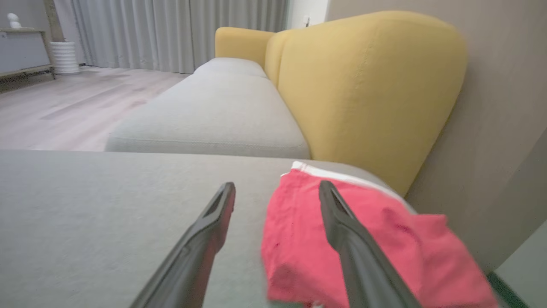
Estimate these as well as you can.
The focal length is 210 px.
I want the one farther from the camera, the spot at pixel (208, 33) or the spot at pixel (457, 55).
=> spot at pixel (208, 33)
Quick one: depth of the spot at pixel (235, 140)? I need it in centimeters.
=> 56.8
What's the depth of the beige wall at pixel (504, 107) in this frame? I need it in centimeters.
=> 42.1
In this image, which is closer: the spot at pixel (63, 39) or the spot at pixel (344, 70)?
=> spot at pixel (344, 70)
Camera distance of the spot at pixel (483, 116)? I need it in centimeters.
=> 46.6
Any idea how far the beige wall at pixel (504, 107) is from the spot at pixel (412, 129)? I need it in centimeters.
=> 17.7
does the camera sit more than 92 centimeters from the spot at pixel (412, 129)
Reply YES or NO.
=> NO
